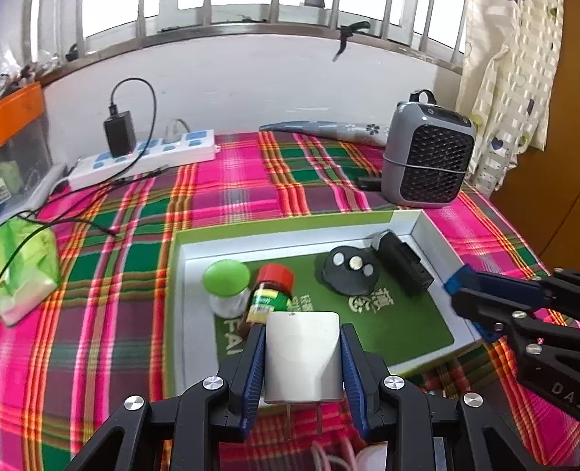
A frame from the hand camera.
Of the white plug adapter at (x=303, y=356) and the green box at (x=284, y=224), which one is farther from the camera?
green box

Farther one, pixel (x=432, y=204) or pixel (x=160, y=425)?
pixel (x=432, y=204)

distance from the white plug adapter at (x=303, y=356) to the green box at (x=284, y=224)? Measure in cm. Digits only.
14.1

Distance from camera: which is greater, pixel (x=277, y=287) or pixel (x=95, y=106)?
pixel (x=95, y=106)

